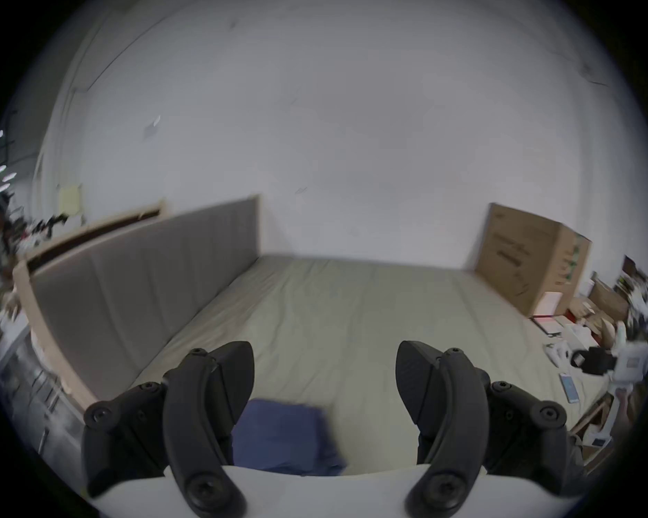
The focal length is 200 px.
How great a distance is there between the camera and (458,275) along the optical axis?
109.3 centimetres

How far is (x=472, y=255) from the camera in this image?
1.136m

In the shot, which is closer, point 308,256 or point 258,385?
point 258,385

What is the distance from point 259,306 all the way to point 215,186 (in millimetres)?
925

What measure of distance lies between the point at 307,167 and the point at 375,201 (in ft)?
1.458

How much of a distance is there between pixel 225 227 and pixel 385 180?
0.891m

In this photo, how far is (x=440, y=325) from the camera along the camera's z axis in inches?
25.11

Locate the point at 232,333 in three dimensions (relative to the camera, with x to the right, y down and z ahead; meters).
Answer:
(-0.303, 0.245, 0.574)

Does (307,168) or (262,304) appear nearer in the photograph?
(262,304)

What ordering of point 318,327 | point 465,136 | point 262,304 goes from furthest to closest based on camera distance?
point 465,136
point 262,304
point 318,327

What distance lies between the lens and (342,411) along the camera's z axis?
348 mm

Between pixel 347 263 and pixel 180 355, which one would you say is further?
pixel 347 263

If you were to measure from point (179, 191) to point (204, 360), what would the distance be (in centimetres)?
160.0

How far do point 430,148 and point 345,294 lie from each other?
3.236ft

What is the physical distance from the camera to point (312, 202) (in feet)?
3.721

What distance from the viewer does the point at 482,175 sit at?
93.8 cm

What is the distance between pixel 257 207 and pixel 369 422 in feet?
3.792

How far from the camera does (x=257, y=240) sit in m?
1.141

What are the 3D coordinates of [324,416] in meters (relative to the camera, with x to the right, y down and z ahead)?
(0.001, 0.340, 0.336)

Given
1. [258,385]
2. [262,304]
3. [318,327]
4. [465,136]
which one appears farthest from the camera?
[465,136]

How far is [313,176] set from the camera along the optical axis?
42.60 inches

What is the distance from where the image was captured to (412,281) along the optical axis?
100.5 centimetres

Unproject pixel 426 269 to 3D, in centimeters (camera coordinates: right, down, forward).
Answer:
(67.6, 6.7, 118.1)
